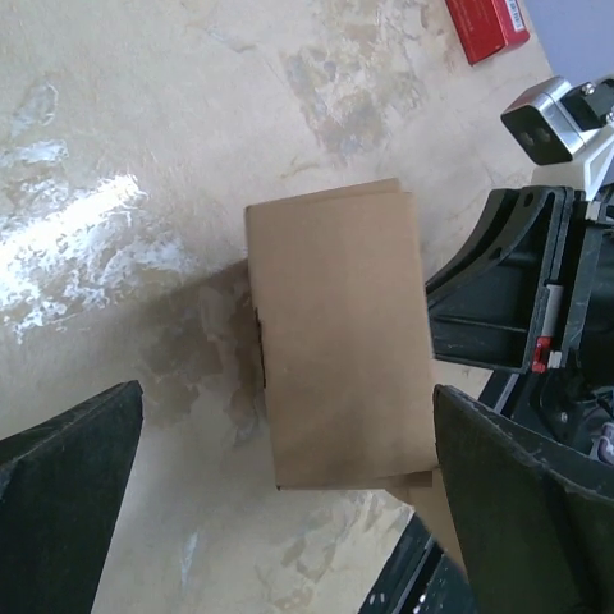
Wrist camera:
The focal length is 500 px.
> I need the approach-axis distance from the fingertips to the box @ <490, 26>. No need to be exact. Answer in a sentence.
The remaining forward travel before the fingers are even with the box @ <490, 26> is 16 inches.
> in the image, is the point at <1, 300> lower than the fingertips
No.
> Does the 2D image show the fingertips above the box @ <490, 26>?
No.
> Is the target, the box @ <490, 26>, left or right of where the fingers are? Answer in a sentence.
The box @ <490, 26> lies to the gripper's right.
